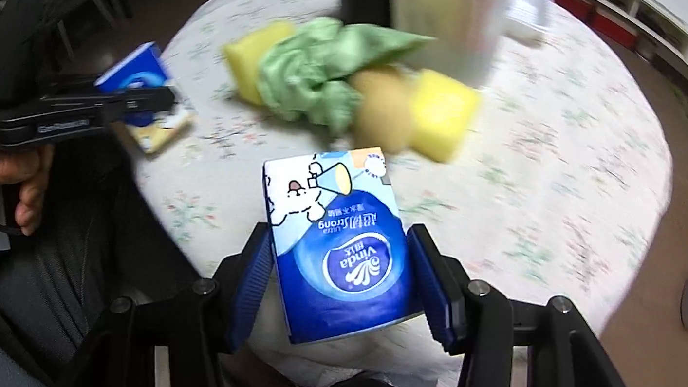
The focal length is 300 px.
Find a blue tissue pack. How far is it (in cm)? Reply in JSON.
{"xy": [345, 274], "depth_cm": 10.2}
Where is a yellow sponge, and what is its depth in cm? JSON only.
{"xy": [445, 105], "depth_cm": 20.5}
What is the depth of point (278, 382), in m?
0.45
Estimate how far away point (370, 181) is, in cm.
12.1
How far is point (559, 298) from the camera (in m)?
0.06
